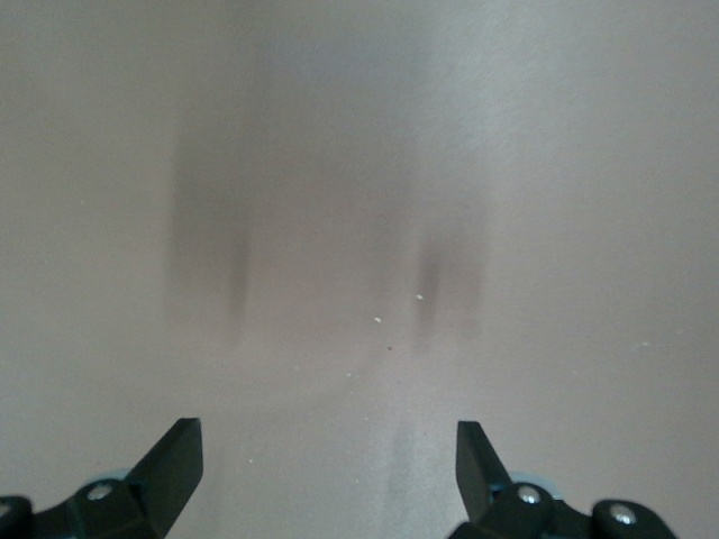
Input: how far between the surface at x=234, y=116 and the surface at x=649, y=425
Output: Around 25.8 cm, point to point.
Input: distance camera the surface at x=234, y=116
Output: 22.1 cm, roughly.
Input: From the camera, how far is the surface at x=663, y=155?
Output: I'd say 20.8 cm.
